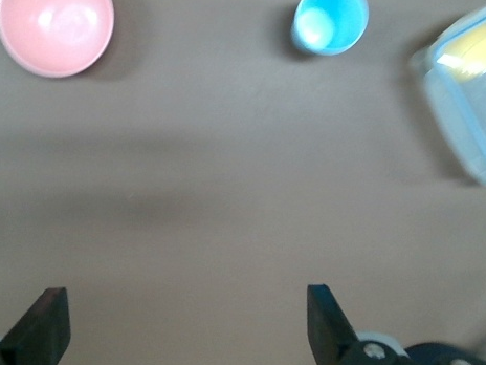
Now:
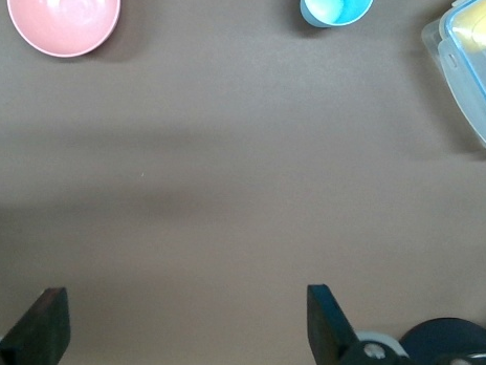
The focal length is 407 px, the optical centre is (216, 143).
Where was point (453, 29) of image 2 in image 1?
[442, 58]
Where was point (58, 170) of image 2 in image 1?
[44, 189]
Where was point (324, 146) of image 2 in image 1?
[313, 170]
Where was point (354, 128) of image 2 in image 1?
[344, 152]
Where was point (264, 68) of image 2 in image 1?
[256, 91]
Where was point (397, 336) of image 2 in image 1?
hidden
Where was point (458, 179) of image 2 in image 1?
[444, 205]
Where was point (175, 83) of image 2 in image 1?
[166, 104]
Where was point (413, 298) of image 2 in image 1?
[399, 322]
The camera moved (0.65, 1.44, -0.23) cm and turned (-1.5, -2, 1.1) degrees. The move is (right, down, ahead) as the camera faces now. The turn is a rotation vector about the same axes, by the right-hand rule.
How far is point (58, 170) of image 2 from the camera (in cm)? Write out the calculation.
Match in image 1: (44, 189)
Lens distortion: small
Without the rotation = (44, 189) rotated by (1.5, 2, -1.1) degrees = (62, 181)
Parallax in y = 181 - 170 = 11 px
Pixels from centre = 181 - 143 = 38 px
Depth = (focal length * move down - pixels from centre * move ahead) / parallax = (407 * 1.44 - 38 * (-0.23)) / 11 = (586.08 - (-8.74)) / 11 = 594.82 / 11 = 54.1 cm
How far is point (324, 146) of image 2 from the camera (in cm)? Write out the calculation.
Match in image 1: (313, 170)
Lens distortion: small
Without the rotation = (313, 170) rotated by (1.5, 2, -1.1) degrees = (328, 157)
Parallax in y = 157 - 146 = 11 px
Pixels from centre = 157 - 143 = 14 px
Depth = (focal length * move down - pixels from centre * move ahead) / parallax = (407 * 1.44 - 14 * (-0.23)) / 11 = (586.08 - (-3.22)) / 11 = 589.3 / 11 = 53.6 cm
